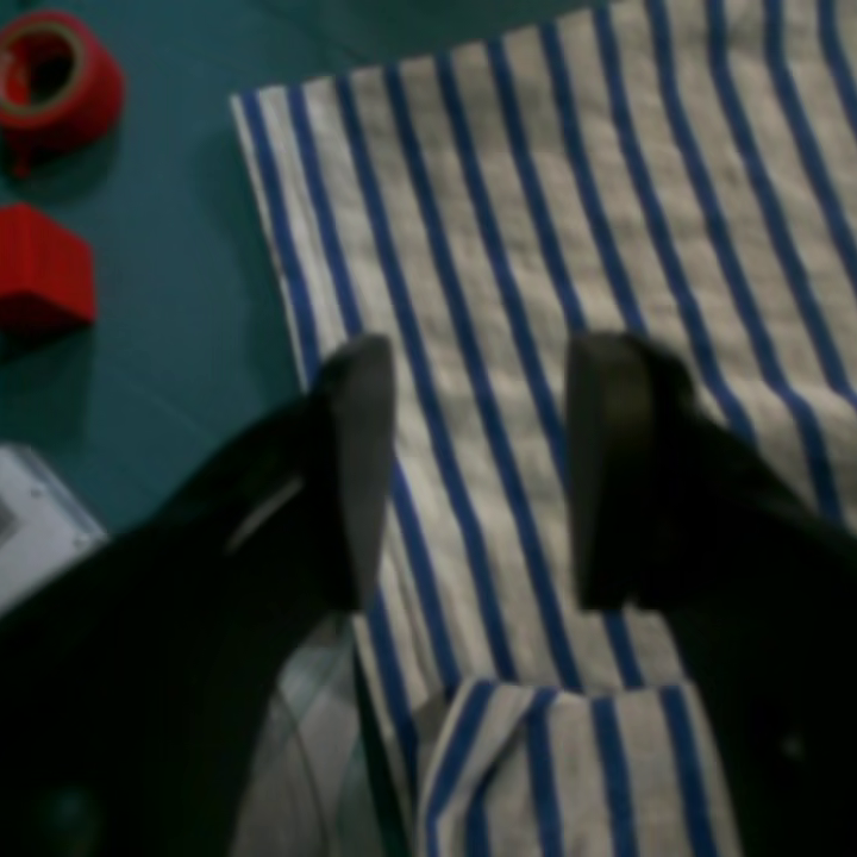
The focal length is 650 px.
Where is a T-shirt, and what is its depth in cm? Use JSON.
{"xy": [798, 238], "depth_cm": 20.4}
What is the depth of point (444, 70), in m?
0.227
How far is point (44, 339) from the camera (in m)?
0.230
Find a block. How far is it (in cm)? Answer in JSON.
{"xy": [14, 263], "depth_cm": 20.1}
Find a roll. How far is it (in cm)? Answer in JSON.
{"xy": [48, 79], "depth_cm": 24.8}
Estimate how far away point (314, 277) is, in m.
0.219
